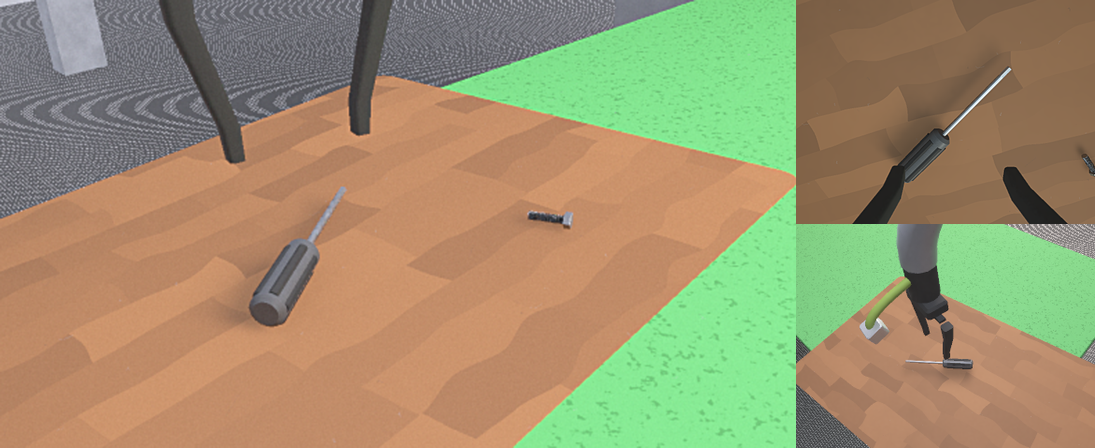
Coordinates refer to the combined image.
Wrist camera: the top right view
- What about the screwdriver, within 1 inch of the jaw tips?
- no
